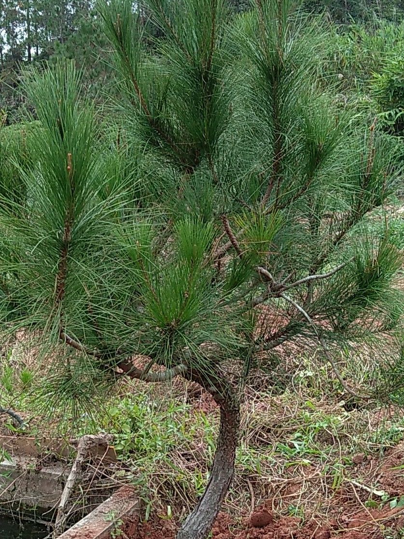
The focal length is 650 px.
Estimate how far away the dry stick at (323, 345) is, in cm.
158.4
